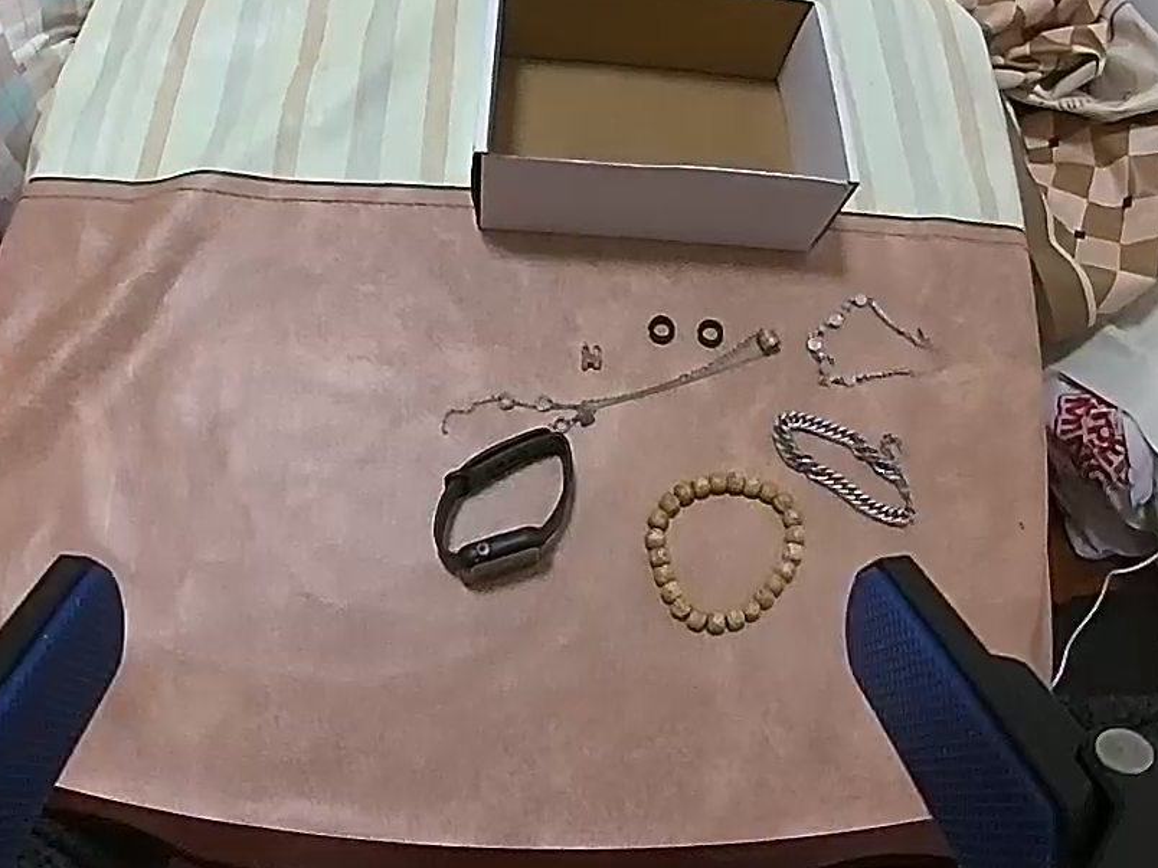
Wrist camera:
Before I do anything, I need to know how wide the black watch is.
6.7 centimetres

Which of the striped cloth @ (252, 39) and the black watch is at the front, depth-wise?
the black watch

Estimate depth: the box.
48.0 centimetres

